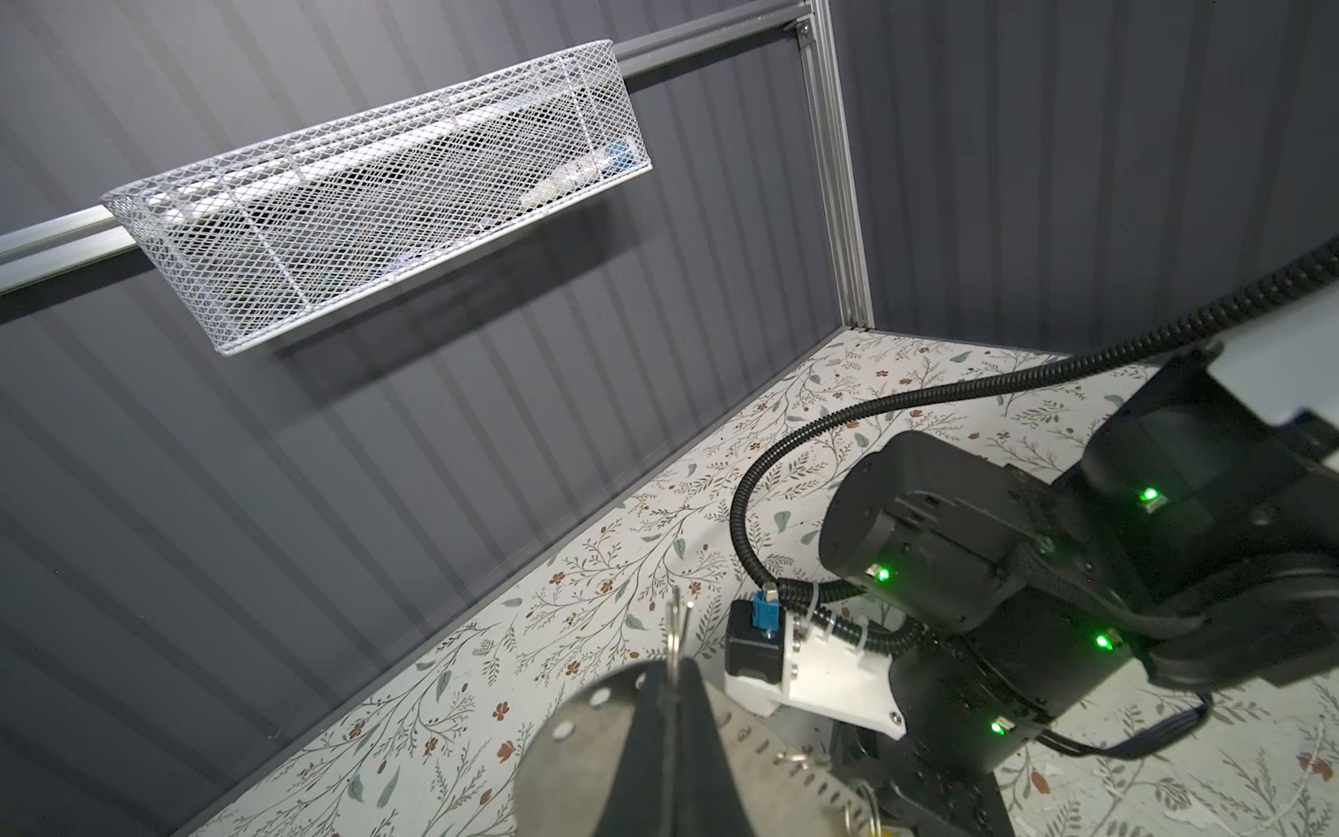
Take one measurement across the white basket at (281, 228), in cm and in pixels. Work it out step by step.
True size ~ 38.6 cm
Edge pixels: (163, 274), (636, 122)
Size in pixels = sqrt((636 - 163)**2 + (274 - 122)**2) = 497 px
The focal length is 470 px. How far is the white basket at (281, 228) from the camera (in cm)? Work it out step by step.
Depth = focal length * true size / size in pixels = 470 * 38.6 / 497 = 36.5 cm
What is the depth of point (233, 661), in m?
0.486
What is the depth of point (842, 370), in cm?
71.8
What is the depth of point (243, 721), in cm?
50.4
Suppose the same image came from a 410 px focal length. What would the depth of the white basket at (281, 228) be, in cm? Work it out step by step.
Depth = focal length * true size / size in pixels = 410 * 38.6 / 497 = 31.8 cm
